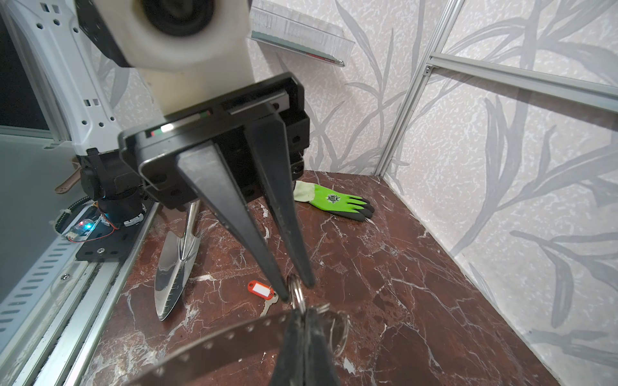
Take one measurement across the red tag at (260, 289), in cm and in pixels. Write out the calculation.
Real size ~ 5.1 cm
Endpoints: (248, 284), (274, 296)
Apparent size = sqrt((274 - 248)**2 + (296 - 284)**2) = 29 px
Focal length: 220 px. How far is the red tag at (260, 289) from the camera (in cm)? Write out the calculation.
Distance = focal length * real size / apparent size = 220 * 5.1 / 29 = 38.7 cm
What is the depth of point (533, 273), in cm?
43.9
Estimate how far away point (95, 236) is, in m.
0.388
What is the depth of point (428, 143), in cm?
69.1
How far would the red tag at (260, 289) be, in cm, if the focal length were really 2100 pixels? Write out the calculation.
Distance = focal length * real size / apparent size = 2100 * 5.1 / 29 = 369.3 cm
